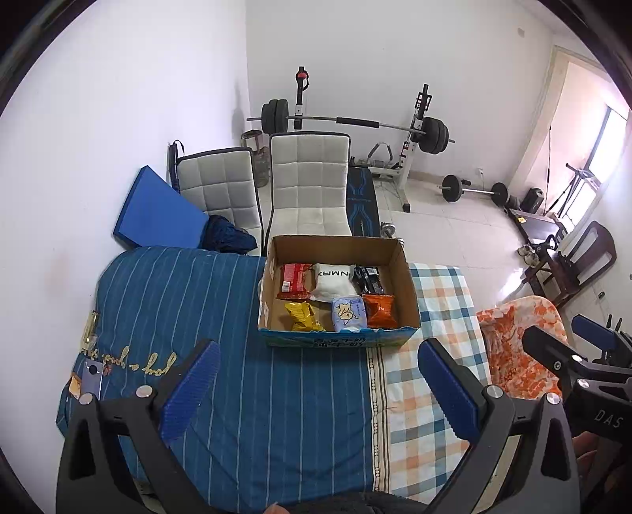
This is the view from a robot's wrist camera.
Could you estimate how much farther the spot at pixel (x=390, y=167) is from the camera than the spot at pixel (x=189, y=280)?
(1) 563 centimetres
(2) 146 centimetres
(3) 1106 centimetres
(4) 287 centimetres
2
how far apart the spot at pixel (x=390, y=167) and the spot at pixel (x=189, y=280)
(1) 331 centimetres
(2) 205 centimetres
2
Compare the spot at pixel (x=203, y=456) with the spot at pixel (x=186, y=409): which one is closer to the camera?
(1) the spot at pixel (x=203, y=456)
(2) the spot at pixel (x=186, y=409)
2
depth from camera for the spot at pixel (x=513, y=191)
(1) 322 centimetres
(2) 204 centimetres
2
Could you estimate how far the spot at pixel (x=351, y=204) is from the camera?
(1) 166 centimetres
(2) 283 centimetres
1
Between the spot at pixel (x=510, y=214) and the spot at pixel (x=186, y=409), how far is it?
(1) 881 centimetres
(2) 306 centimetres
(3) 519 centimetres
2
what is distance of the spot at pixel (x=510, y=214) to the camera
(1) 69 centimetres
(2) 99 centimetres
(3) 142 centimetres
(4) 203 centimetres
4
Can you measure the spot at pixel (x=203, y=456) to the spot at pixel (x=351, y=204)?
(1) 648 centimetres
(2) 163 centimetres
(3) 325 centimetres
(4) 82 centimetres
2
